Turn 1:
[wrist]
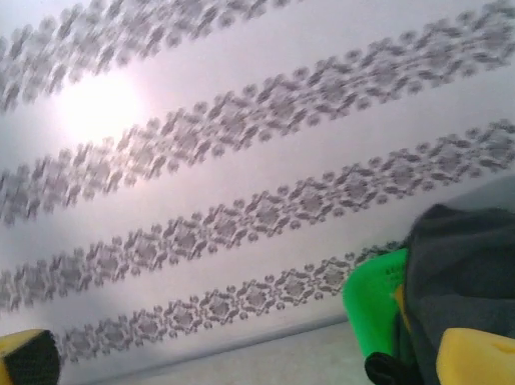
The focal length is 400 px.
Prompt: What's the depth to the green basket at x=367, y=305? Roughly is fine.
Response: 49 cm

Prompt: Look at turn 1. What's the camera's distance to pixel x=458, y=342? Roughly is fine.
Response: 9 cm

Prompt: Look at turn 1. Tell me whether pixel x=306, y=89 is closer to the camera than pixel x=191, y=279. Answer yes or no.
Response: Yes

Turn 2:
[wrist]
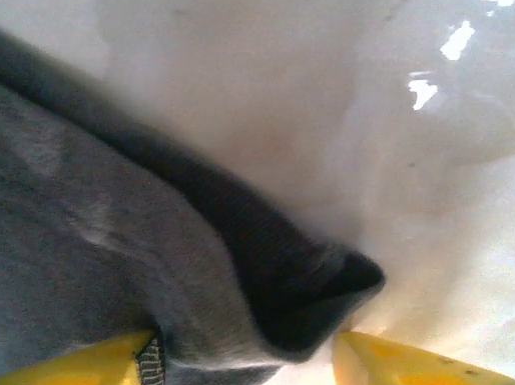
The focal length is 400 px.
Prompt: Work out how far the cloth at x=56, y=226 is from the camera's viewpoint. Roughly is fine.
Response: 8 cm

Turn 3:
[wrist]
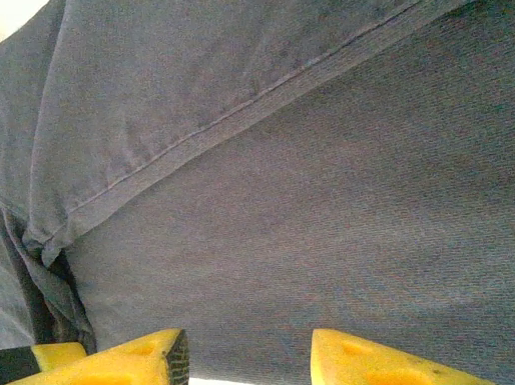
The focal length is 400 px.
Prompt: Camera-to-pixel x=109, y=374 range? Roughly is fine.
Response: 7 cm

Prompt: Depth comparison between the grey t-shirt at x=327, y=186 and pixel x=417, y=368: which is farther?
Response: The grey t-shirt at x=327, y=186

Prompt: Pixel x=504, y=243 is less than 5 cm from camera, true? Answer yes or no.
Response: No

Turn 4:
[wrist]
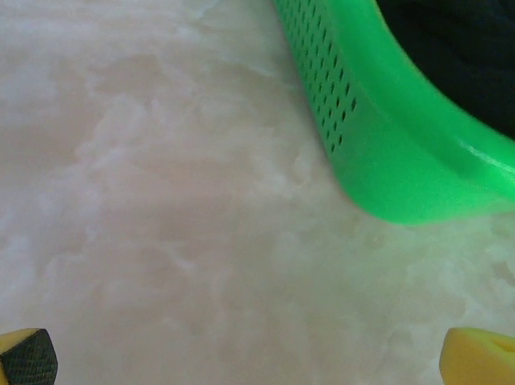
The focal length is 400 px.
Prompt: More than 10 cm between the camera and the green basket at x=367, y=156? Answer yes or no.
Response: Yes

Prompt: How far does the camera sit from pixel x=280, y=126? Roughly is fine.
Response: 21 cm

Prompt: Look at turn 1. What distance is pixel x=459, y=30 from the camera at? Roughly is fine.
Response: 42 cm

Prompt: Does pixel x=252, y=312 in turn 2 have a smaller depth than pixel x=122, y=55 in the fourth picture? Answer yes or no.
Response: Yes

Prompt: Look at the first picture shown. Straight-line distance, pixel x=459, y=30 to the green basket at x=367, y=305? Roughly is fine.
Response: 33 cm

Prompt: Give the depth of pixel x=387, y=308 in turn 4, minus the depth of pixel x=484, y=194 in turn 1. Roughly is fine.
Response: -35 cm

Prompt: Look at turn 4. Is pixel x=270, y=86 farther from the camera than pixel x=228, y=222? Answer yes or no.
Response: Yes

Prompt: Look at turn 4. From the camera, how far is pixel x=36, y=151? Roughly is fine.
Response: 18 cm

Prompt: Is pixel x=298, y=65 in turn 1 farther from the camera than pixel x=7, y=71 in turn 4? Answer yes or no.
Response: Yes

